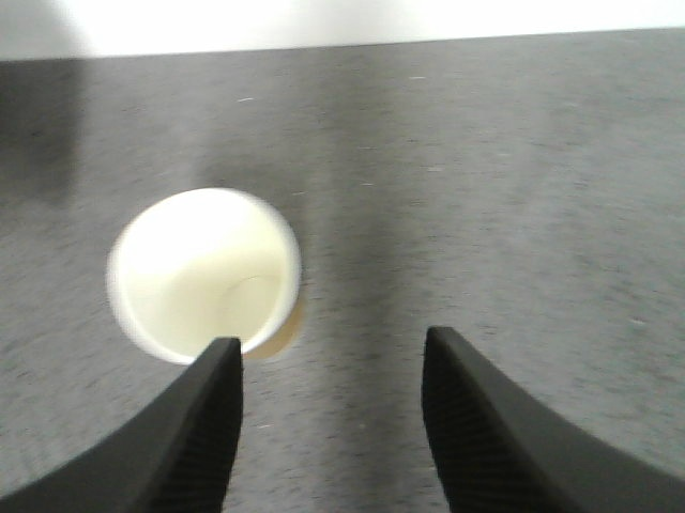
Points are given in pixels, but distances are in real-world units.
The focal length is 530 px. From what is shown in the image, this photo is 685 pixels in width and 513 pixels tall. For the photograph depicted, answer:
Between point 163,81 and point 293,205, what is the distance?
166 mm

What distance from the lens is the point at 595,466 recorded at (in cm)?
6.8

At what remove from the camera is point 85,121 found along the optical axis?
1.494 feet

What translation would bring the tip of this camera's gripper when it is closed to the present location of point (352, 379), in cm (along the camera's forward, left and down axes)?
(23.8, -1.3, 6.9)

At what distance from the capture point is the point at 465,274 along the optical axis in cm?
37.7

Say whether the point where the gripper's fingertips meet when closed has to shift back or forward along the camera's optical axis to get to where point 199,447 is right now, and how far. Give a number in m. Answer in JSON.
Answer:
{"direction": "back", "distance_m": 0.036}

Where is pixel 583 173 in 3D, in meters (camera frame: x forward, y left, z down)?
(0.394, -0.186, -0.045)

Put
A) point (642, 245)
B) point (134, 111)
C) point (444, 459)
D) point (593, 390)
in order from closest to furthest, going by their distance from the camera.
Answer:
point (444, 459)
point (593, 390)
point (642, 245)
point (134, 111)

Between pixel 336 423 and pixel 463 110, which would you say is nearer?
pixel 336 423

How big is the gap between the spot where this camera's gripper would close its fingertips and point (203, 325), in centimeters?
20.4

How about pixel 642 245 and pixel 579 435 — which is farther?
pixel 642 245

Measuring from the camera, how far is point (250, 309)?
347 mm

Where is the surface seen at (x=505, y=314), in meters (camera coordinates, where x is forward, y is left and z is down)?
(0.365, -0.119, 0.055)

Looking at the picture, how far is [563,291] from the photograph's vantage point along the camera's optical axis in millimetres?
366

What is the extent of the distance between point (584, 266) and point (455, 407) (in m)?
0.313

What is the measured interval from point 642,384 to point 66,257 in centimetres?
42.0

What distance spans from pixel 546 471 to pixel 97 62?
1.634 feet

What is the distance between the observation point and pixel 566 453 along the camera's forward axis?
0.071 meters

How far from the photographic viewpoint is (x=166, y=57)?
45.8 cm

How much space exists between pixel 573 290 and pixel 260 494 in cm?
24.9

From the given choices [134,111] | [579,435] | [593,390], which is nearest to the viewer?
[579,435]

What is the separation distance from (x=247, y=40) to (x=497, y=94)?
20.7cm

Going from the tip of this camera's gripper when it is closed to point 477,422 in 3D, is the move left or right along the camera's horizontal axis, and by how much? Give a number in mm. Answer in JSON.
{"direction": "right", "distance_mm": 23}

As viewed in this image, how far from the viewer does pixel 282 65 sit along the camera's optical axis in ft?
1.461

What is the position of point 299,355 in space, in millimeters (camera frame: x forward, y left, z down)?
(369, 23, 85)

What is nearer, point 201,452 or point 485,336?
point 201,452

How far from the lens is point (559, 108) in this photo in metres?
0.413
